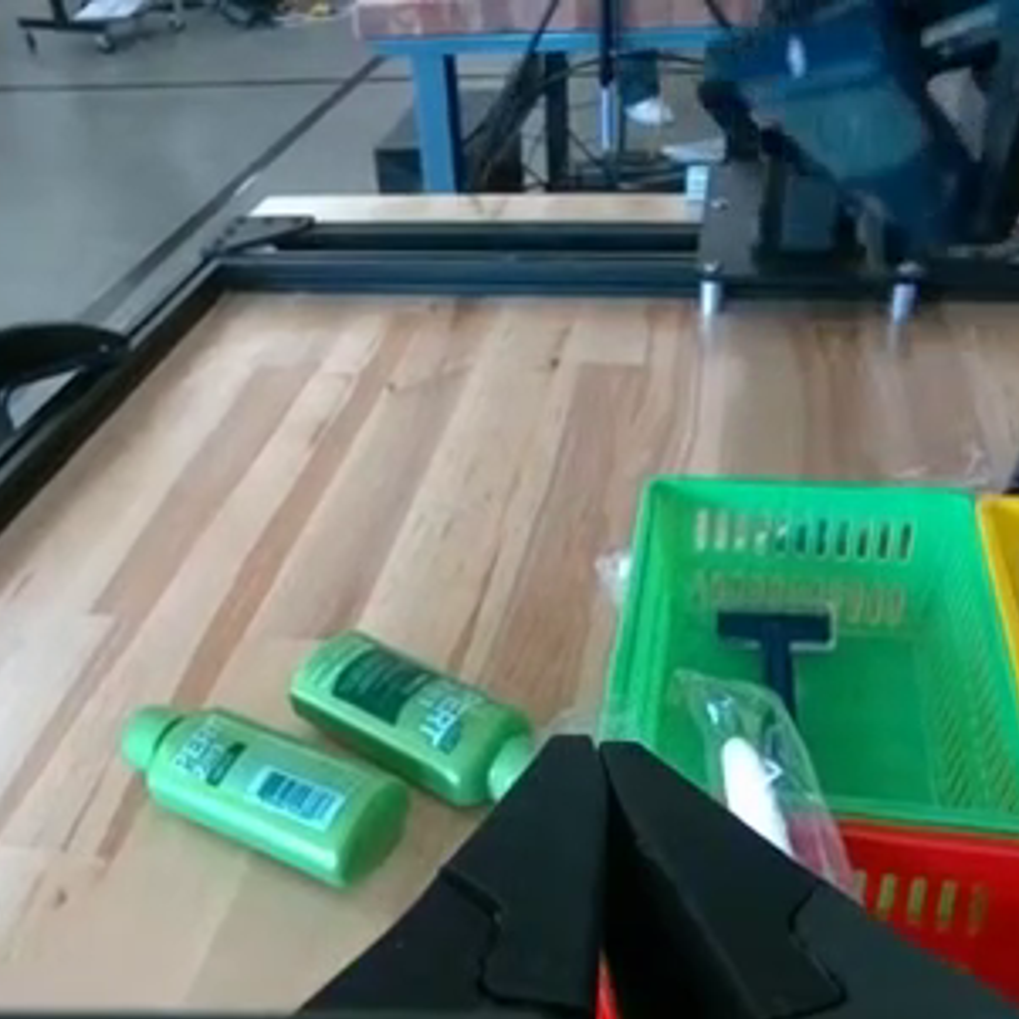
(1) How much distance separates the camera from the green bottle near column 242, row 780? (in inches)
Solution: 13.3
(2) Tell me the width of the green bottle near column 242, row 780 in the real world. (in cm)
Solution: 3.4
